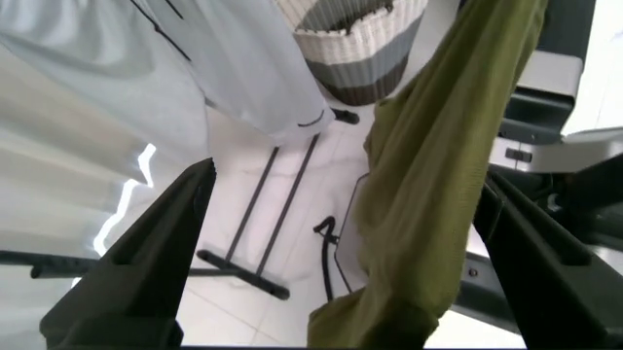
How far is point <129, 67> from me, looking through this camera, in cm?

61.0 cm

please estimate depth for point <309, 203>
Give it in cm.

121.0 cm

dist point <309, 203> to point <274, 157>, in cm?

25.2 cm

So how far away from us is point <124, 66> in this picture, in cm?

60.0 cm

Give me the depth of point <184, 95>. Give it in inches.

27.9 in

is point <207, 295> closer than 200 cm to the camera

yes

